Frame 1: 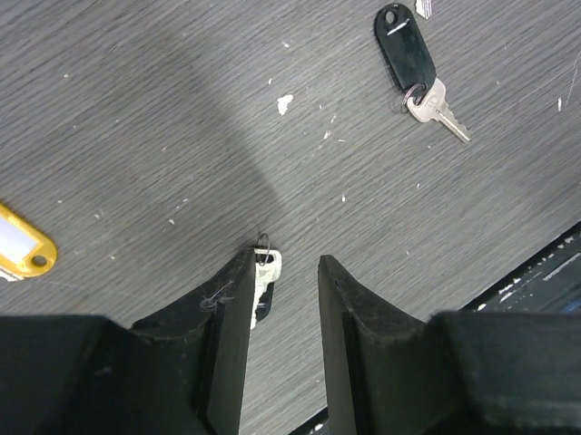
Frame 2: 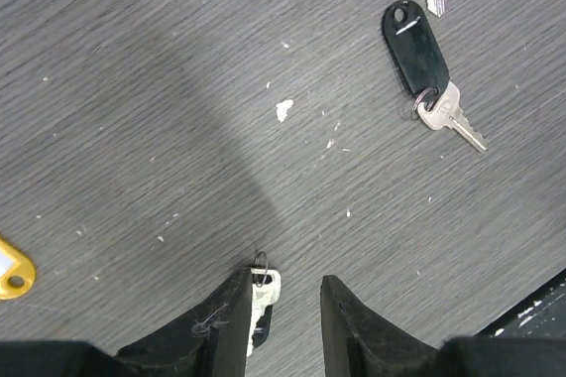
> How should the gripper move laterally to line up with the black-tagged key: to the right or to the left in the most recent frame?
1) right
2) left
1
